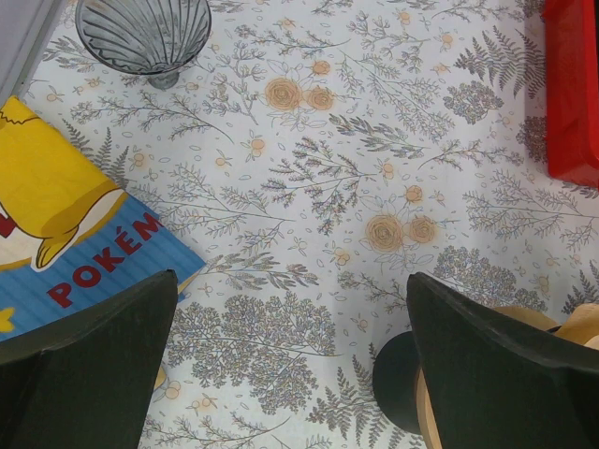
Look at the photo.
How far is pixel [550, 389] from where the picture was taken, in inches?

2.6 inches

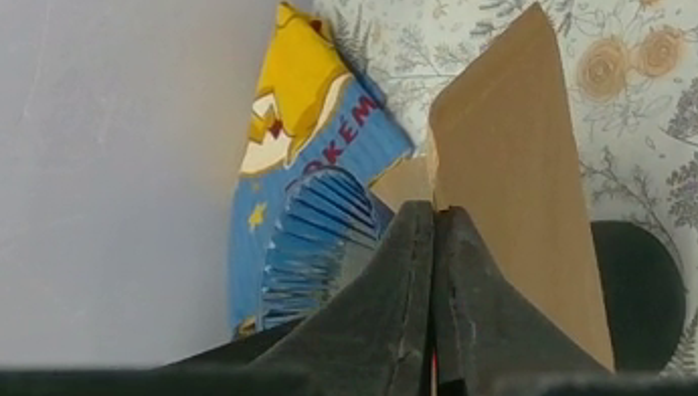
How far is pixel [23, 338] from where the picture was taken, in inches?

31.3 inches

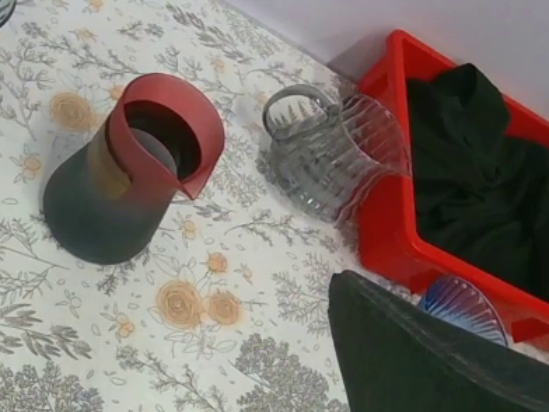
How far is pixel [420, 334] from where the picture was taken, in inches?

4.2 inches

